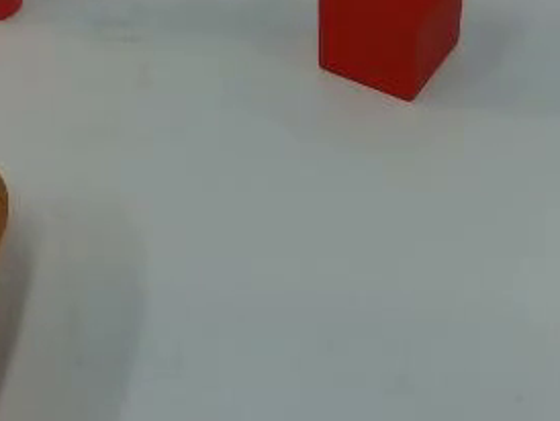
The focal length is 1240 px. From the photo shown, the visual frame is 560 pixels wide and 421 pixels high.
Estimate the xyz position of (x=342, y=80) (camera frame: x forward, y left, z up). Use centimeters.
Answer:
(57.2, -2.9, 5.9)

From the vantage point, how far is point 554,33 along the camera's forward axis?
588 mm

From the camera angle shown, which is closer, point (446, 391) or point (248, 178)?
point (446, 391)

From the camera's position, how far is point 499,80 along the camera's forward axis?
567 millimetres

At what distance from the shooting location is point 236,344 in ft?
1.549

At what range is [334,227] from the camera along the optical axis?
0.511 m

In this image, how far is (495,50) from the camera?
0.582 metres

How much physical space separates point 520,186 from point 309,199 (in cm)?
8.8

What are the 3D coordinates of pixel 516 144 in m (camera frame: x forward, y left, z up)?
(0.540, -0.102, 0.029)

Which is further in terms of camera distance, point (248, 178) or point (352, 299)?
point (248, 178)

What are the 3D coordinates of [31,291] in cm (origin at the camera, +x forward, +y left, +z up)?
(49.5, 9.9, -3.2)

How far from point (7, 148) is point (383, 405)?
21.2cm

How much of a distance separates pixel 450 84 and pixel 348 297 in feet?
0.434

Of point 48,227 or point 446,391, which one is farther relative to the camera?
point 48,227

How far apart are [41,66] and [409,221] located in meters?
0.196

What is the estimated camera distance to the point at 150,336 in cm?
47.7

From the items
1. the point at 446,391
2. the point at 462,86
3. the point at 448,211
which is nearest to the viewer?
the point at 446,391

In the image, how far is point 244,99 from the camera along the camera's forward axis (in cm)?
56.7

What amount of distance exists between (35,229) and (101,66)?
0.104 meters

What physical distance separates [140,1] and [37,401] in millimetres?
238

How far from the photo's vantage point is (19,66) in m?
0.589

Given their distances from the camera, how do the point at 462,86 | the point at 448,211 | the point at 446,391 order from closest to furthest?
the point at 446,391 < the point at 448,211 < the point at 462,86

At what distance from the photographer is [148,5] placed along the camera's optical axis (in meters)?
0.617
